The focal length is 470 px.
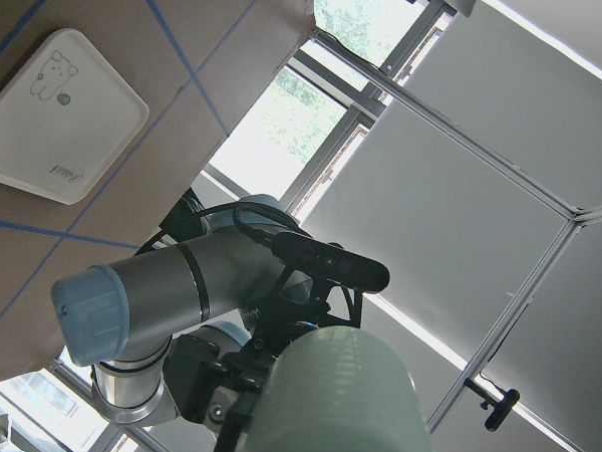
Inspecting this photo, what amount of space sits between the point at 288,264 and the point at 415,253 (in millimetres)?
2064

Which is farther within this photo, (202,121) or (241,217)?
(202,121)

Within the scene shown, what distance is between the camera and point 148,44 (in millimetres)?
736

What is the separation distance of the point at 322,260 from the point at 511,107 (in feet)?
8.00

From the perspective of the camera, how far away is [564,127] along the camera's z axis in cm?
237.6

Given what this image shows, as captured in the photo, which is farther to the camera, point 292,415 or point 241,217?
point 241,217

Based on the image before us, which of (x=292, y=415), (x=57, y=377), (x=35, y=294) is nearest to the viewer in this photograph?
(x=292, y=415)

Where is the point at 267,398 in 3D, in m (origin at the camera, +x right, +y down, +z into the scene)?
(-0.012, 0.061, 0.165)

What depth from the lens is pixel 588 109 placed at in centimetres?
237.4

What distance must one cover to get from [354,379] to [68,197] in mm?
796

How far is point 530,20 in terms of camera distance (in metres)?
2.44

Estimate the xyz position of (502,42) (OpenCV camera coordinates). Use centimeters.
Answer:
(107.0, -97.4, 247.1)

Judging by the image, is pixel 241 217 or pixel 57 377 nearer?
pixel 241 217

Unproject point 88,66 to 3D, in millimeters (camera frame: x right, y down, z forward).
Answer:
(-295, -221, 649)

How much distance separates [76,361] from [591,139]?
263.8cm

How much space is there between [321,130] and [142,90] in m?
1.97

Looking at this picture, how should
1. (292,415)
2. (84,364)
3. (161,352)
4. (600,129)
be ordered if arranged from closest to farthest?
(292,415)
(84,364)
(161,352)
(600,129)

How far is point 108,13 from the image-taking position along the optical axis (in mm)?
618

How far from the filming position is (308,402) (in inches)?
5.53

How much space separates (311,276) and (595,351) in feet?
7.93

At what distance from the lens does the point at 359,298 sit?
347 millimetres

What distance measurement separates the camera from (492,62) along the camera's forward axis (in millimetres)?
2461

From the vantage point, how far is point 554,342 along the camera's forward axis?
2.24m
